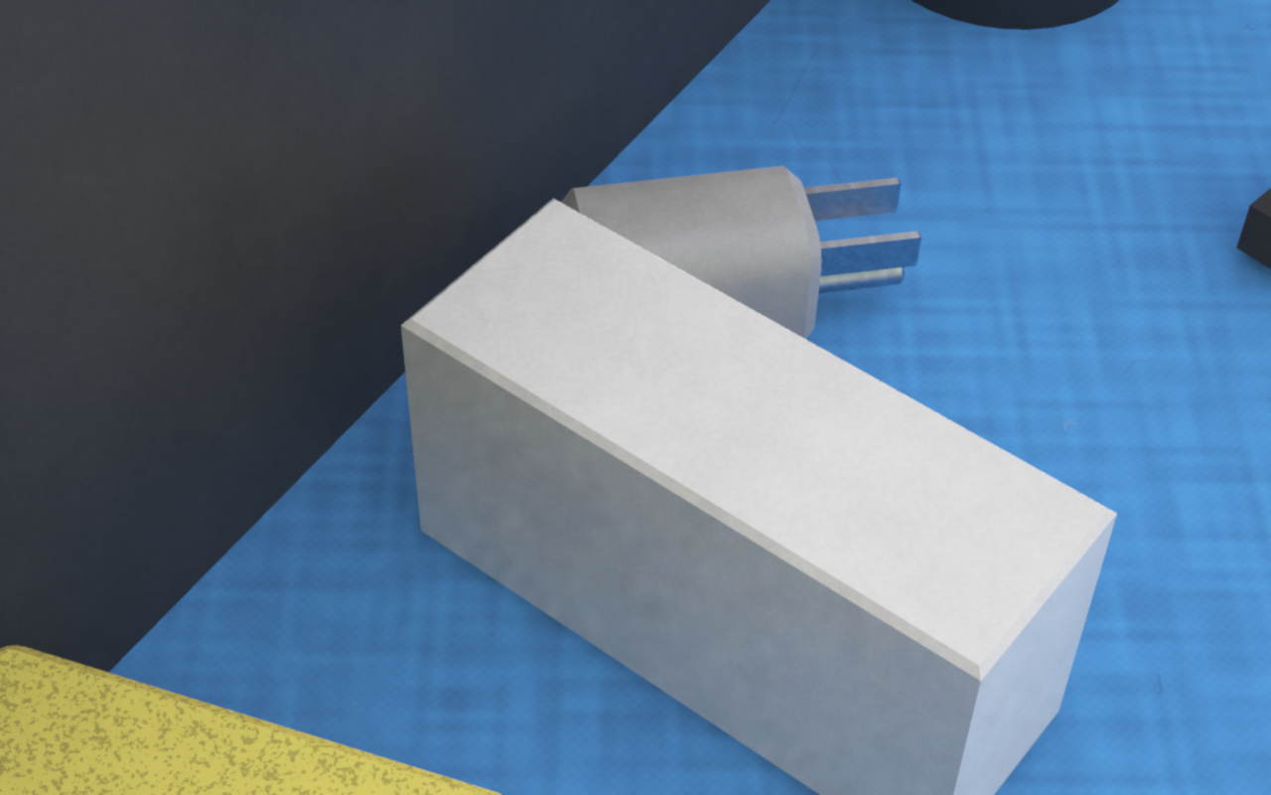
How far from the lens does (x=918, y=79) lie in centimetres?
39.4

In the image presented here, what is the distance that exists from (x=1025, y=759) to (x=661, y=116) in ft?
0.475

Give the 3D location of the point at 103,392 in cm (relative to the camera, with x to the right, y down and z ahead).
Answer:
(-6.9, -0.1, 27.3)

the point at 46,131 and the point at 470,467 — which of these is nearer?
the point at 46,131

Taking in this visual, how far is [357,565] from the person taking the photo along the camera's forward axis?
31.7 cm

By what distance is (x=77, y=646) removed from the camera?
294 millimetres

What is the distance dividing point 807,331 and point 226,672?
0.107 m

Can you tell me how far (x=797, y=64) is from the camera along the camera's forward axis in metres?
0.397

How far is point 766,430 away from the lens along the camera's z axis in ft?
0.899

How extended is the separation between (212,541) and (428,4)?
0.085 m

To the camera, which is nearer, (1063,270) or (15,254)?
(15,254)

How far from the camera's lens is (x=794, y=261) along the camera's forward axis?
32.9 centimetres

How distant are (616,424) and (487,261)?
0.035 metres

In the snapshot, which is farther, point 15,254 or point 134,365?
point 134,365

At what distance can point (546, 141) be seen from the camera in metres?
0.352

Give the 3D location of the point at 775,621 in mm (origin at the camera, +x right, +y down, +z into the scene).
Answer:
(18, 29, 271)

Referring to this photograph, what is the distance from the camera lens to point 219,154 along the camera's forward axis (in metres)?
0.273

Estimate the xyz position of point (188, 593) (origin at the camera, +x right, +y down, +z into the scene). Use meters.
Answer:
(-0.066, 0.029, 0.313)

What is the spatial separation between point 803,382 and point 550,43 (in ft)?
0.289

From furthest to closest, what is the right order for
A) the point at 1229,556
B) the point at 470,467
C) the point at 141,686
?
the point at 1229,556
the point at 470,467
the point at 141,686

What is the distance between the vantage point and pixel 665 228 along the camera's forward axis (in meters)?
0.328

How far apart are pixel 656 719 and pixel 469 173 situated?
0.092m

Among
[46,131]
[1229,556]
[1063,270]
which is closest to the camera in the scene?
[46,131]
